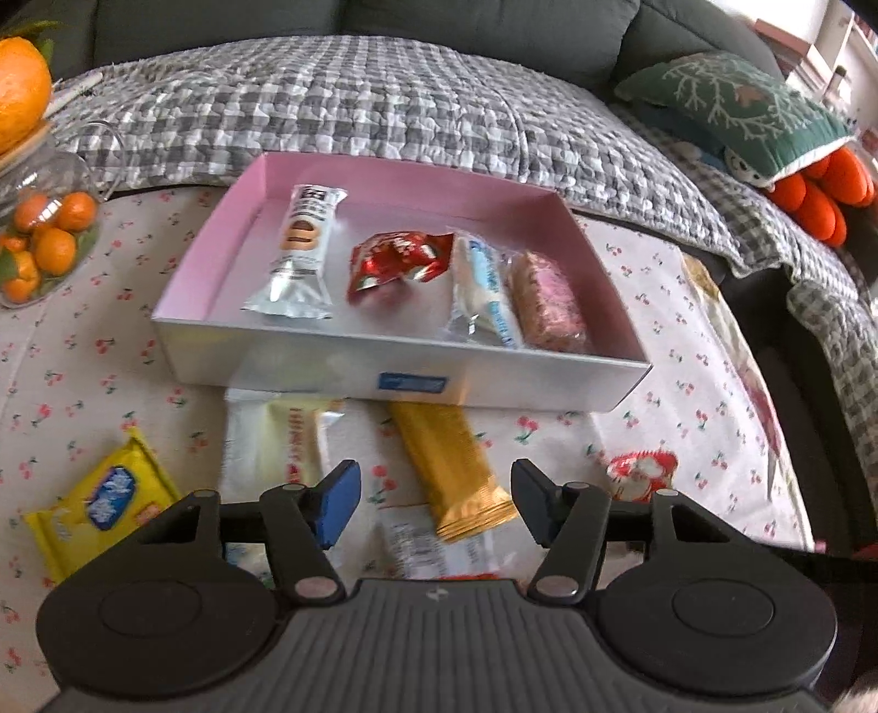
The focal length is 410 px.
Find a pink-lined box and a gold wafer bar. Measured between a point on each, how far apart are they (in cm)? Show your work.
Pink-lined box: pixel (598, 264), depth ≈ 25.5 cm
Gold wafer bar: pixel (453, 469), depth ≈ 18.9 cm
Gap across the image ≈ 15.7 cm
Depth gap = 25.5 − 18.9 = 6.6 cm
Total distance = √(gap across the image² + depth gap²) = √(15.7² + 6.6²) = 17.0 cm
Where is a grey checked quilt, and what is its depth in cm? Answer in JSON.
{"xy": [384, 110], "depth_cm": 31.3}
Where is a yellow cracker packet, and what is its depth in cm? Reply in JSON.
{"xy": [105, 508], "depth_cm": 13.4}
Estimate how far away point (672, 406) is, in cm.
26.1
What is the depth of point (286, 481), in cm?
16.9
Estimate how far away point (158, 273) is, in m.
0.24
